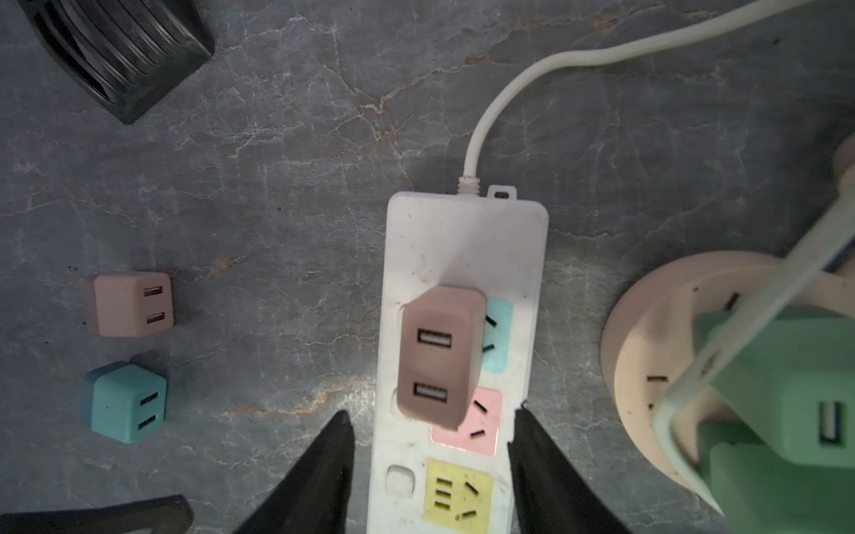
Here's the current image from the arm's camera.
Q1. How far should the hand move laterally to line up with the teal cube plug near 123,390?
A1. Left 218 millimetres.

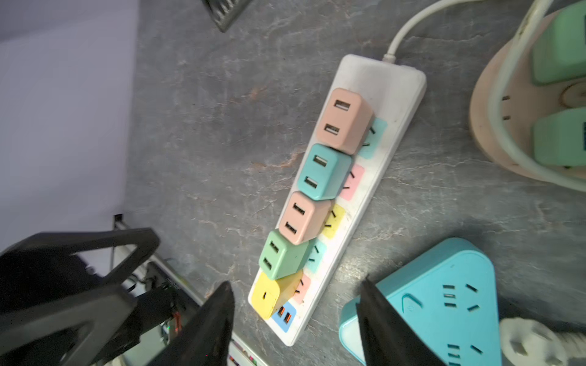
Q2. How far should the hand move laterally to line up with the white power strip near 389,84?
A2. Right 81 millimetres.

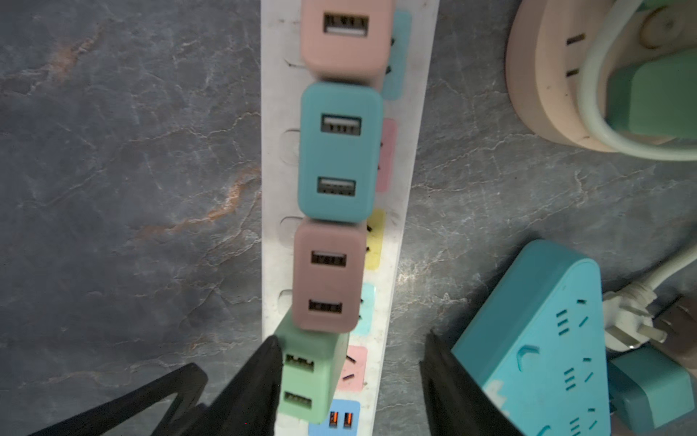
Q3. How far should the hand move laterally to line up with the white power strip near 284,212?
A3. Left 40 millimetres.

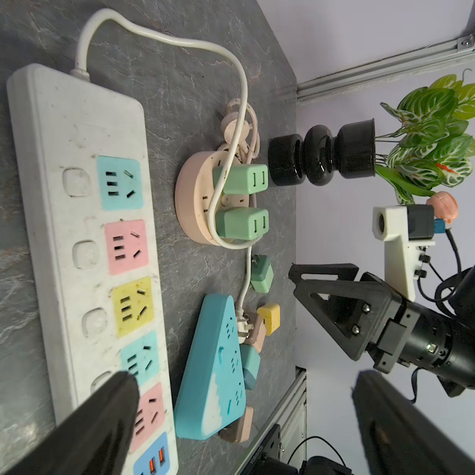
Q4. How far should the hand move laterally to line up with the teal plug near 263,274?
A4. Right 34 millimetres.

